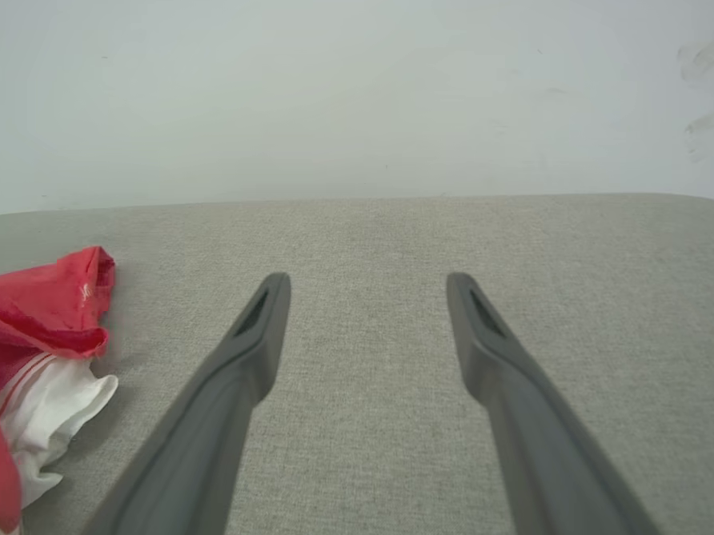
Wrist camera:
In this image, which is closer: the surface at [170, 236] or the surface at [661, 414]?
the surface at [661, 414]

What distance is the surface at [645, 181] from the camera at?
0.564 m

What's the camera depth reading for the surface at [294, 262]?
0.346 m

